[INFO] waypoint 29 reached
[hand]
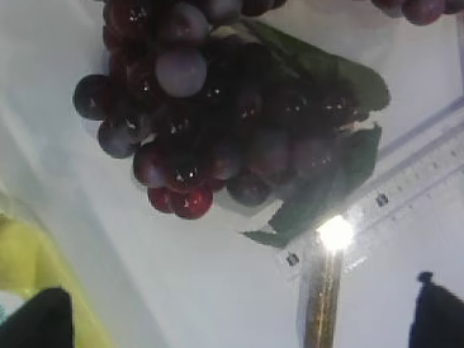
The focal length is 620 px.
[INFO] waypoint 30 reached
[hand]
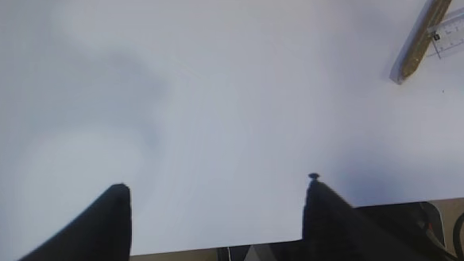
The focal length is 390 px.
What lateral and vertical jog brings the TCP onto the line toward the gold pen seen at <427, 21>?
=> About 19.2 cm to the right and 1.8 cm up.
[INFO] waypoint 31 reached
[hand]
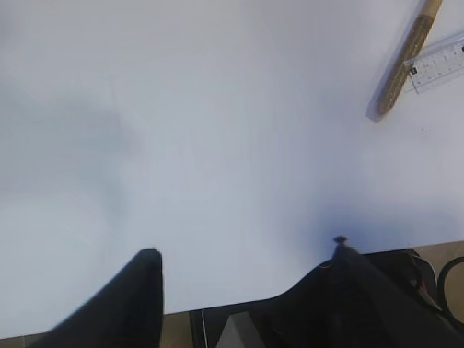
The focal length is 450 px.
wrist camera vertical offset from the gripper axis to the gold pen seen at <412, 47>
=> Estimate: 2.5 cm up.
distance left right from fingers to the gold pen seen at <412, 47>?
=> Approximately 14.2 cm to the right.
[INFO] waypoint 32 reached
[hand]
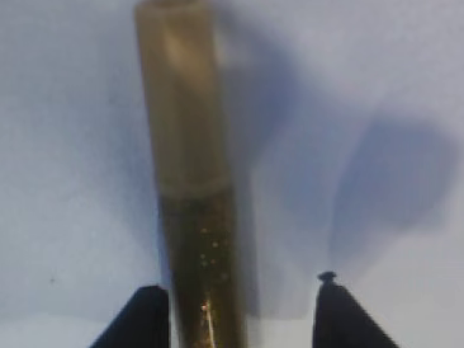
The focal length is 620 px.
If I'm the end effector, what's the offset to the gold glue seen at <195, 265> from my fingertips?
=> 0.9 cm to the left, 1.6 cm up and 0.2 cm back in the hand's frame.
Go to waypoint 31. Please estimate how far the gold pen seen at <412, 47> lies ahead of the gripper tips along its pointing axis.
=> That'd be 28.9 cm.
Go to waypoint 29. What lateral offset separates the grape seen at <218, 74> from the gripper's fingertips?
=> It comes to 0.8 cm to the left.
